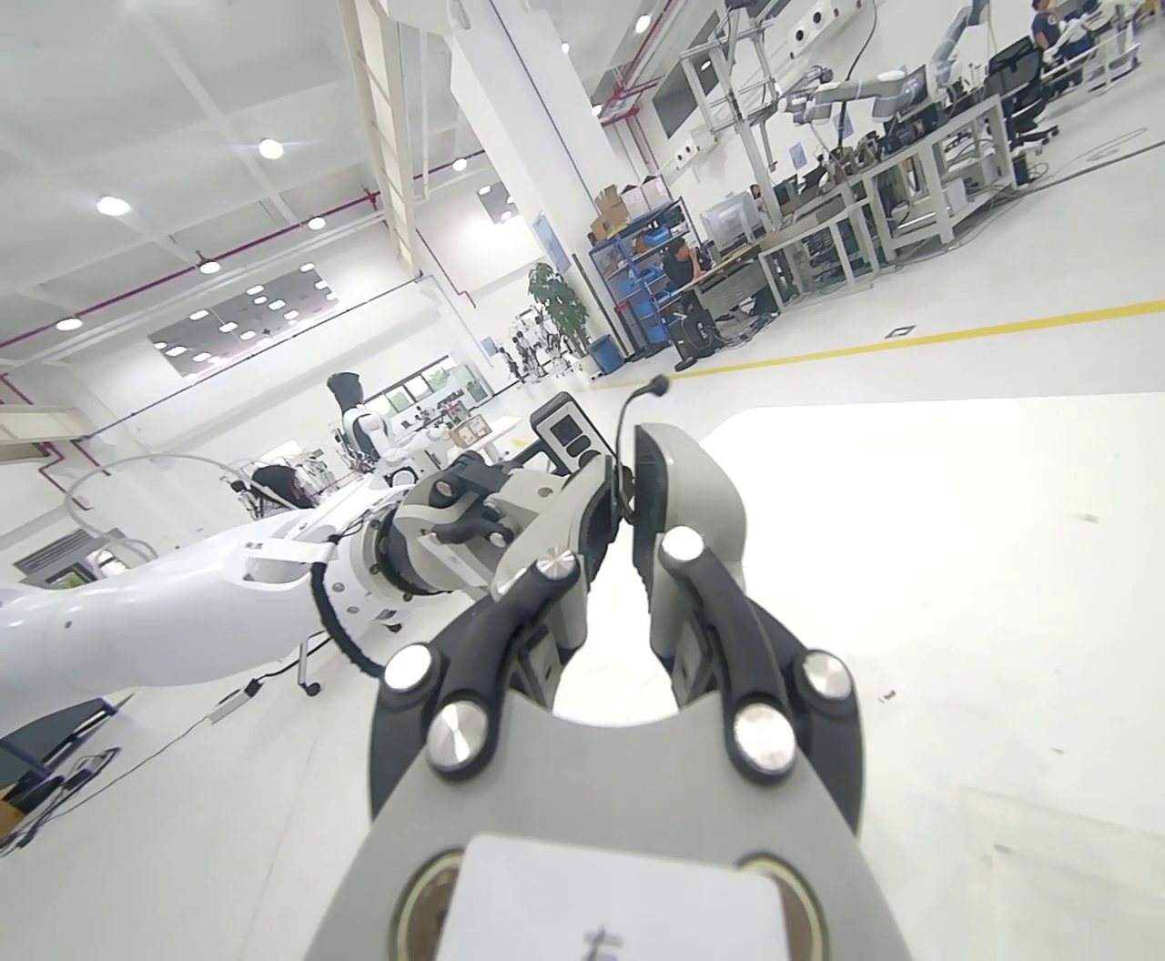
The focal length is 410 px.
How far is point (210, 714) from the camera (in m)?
2.622
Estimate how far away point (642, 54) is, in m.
5.448
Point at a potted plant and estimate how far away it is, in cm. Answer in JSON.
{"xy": [552, 291], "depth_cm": 529.3}
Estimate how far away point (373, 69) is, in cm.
422.8
